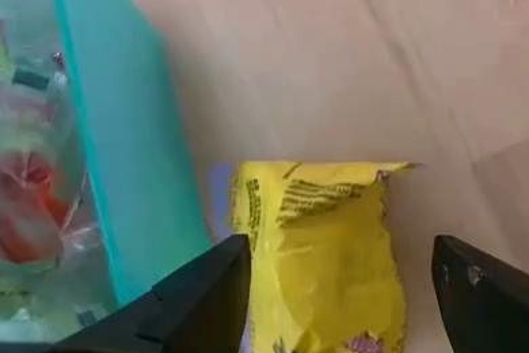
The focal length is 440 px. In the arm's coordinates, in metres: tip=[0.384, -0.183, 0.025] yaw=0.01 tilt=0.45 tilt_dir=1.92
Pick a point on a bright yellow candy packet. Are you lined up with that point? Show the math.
Bright yellow candy packet: pixel (318, 279)
Spot straight below the gripper: (349, 255)
Offset right in the picture ≈ -0.008 m
Offset up in the picture ≈ -0.006 m
Picture right, in the arm's axes = (cos(yaw), sin(yaw)) = (cos(0.01), sin(0.01)) = (1.000, 0.010)
Picture up, in the arm's axes = (-sin(yaw), cos(yaw)) = (-0.010, 1.000)
Move = offset right × picture right + offset up × picture up = -0.008 × (1.000, 0.010) + (-0.006) × (-0.010, 1.000) = (-0.008, -0.006) m
Target = tip + move = (0.384, -0.183) + (-0.008, -0.006) = (0.376, -0.189) m
Distance to move = √((-0.008)² + (-0.006)²) = 0.010 m
Lined up (within 0.02 m)? 0.010 < 0.02, so yes
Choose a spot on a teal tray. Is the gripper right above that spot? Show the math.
Teal tray: pixel (128, 178)
Spot straight below the gripper: (349, 255)
Offset right in the picture ≈ -0.051 m
Offset up in the picture ≈ 0.020 m
Picture right, in the arm's axes = (cos(yaw), sin(yaw)) = (cos(0.01), sin(0.01)) = (1.000, 0.010)
Picture up, in the arm's axes = (-sin(yaw), cos(yaw)) = (-0.010, 1.000)
Move = offset right × picture right + offset up × picture up = -0.051 × (1.000, 0.010) + 0.020 × (-0.010, 1.000) = (-0.051, 0.019) m
Target = tip + move = (0.384, -0.183) + (-0.051, 0.019) = (0.333, -0.164) m
Distance to move = √((-0.051)² + 0.019²) = 0.054 m
Lined up (within 0.02 m)? 0.054 ≥ 0.02, so no
